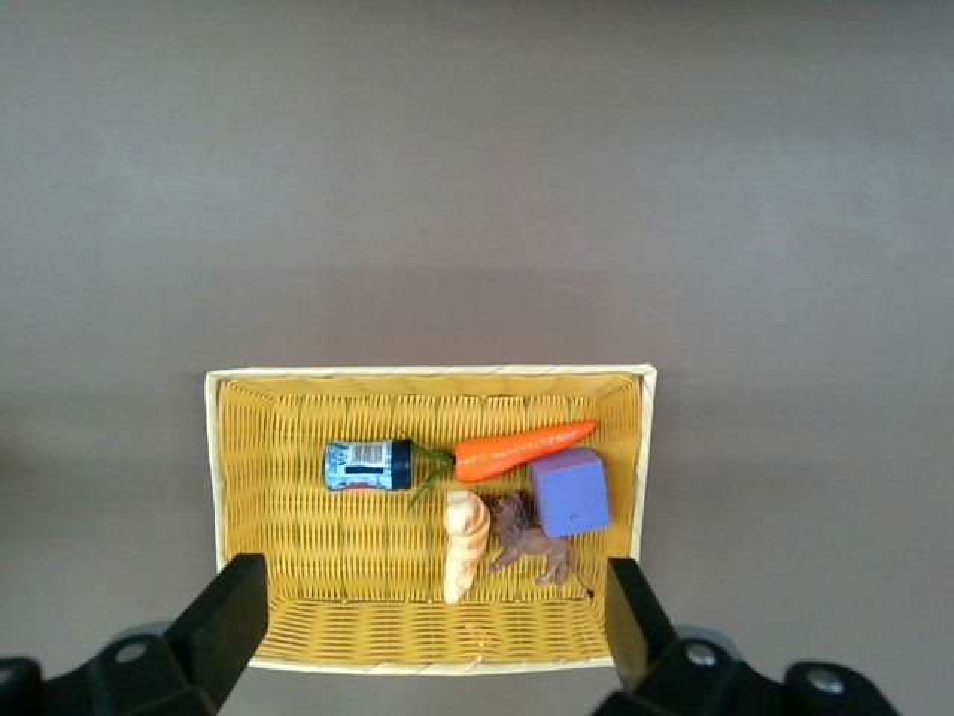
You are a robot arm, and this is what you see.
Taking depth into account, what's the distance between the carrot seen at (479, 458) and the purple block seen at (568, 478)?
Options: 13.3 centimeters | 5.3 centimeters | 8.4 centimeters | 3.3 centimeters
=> 8.4 centimeters
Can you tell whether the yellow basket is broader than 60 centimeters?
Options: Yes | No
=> No
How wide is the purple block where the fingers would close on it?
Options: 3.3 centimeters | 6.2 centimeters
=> 6.2 centimeters
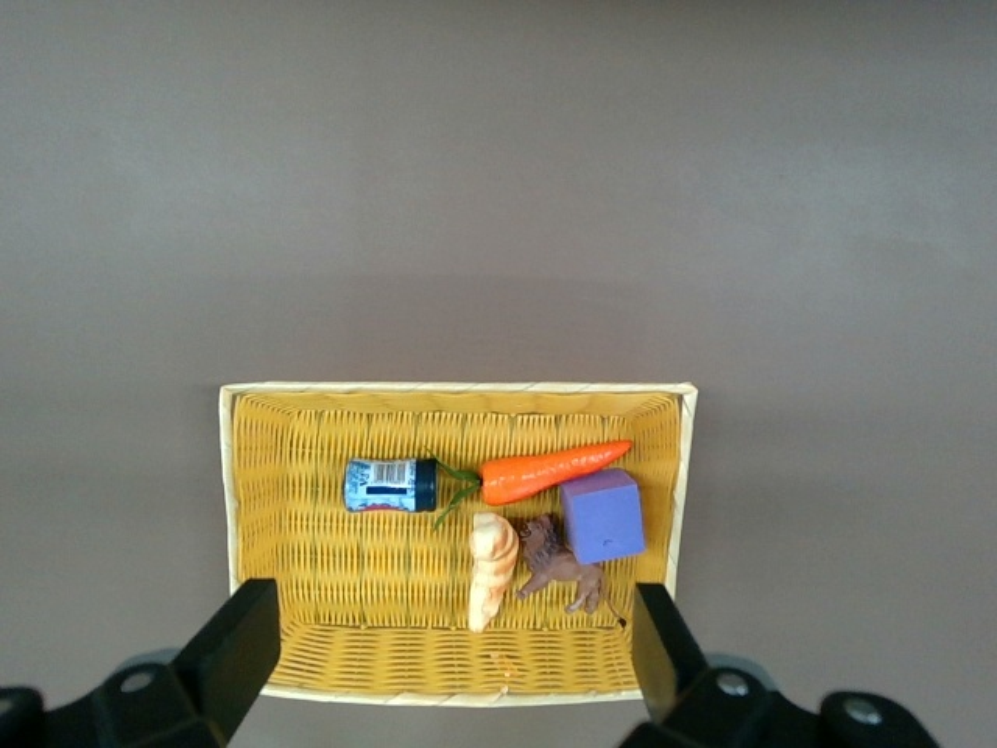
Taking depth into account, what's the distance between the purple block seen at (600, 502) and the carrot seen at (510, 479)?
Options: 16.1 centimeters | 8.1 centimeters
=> 8.1 centimeters
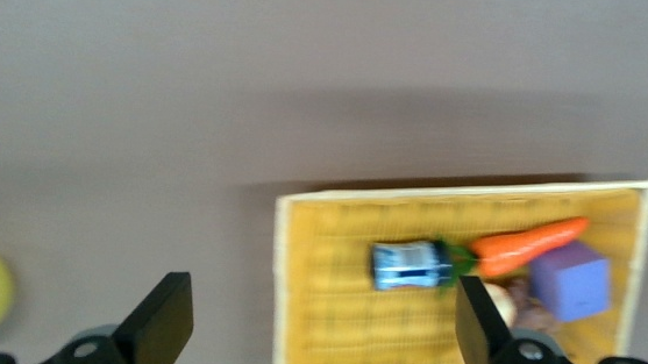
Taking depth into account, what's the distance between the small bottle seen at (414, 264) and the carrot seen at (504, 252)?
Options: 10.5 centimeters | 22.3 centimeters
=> 10.5 centimeters
